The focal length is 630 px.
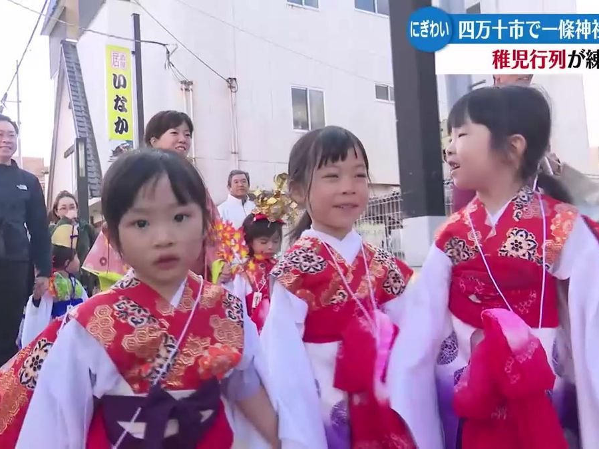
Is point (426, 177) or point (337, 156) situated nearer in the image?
point (337, 156)

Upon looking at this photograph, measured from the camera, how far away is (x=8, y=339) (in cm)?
378

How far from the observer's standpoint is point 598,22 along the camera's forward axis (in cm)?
490

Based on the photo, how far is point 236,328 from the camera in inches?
67.8

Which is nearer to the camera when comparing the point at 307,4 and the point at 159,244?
the point at 159,244

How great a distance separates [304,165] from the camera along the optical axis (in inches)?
86.3

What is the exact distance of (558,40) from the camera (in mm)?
4623

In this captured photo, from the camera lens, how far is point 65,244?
5.35m

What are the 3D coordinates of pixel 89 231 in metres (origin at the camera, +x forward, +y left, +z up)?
(5.69, 1.91, -0.07)

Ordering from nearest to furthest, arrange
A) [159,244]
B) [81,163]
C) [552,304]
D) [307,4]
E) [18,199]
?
[159,244]
[552,304]
[18,199]
[81,163]
[307,4]

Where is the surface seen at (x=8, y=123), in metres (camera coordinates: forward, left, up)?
(3.88, 1.80, 0.63)

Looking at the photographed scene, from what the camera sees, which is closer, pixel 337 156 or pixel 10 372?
pixel 10 372

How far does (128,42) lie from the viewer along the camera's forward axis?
13159mm

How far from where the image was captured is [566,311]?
6.26 ft

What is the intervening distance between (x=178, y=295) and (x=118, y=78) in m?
11.6

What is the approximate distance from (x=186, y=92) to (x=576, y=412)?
11.3m

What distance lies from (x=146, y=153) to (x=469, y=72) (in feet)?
9.63

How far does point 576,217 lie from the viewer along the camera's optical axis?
191cm

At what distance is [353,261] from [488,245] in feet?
1.49

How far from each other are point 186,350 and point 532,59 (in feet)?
11.2

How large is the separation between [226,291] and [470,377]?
0.72m

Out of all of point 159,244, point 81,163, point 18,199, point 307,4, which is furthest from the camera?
point 307,4

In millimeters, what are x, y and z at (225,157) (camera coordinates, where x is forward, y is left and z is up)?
(12438, 1470, 1317)
